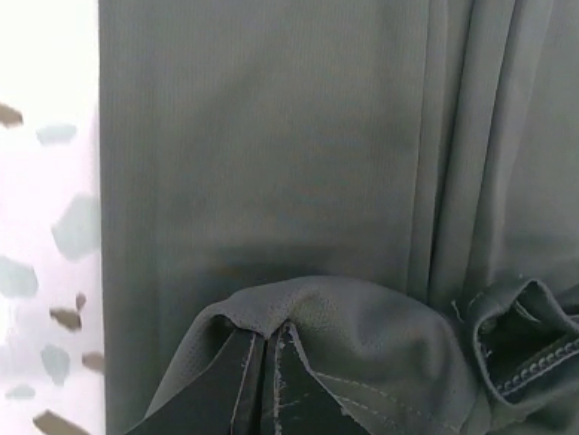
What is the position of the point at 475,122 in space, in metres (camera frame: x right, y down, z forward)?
(0.069, -0.035, 0.215)

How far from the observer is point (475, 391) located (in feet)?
0.574

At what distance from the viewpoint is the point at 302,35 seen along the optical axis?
192mm

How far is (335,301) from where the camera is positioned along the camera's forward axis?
16.0 cm

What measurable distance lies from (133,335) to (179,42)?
0.312ft

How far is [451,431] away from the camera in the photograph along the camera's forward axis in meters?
0.168

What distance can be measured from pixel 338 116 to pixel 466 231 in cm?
6.4

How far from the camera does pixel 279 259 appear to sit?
0.655 feet

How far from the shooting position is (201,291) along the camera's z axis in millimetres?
194

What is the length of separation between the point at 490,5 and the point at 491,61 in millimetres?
20

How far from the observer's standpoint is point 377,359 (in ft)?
0.551

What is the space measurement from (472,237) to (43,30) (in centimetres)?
16.0

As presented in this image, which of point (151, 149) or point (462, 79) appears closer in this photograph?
point (151, 149)

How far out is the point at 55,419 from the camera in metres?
0.188

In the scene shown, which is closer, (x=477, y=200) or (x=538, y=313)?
(x=538, y=313)

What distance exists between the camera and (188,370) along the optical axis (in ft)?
0.521

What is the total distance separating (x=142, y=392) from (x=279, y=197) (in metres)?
0.080

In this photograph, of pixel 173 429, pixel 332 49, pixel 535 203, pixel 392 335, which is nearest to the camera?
pixel 173 429

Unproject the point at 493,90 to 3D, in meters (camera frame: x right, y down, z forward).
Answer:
(0.076, -0.047, 0.216)

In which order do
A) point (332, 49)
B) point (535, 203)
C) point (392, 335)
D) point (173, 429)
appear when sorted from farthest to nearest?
point (535, 203)
point (332, 49)
point (392, 335)
point (173, 429)

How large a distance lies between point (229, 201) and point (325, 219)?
0.111ft

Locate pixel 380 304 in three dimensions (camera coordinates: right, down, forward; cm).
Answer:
(2.7, 2.6, 17.4)

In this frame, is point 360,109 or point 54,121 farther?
point 360,109
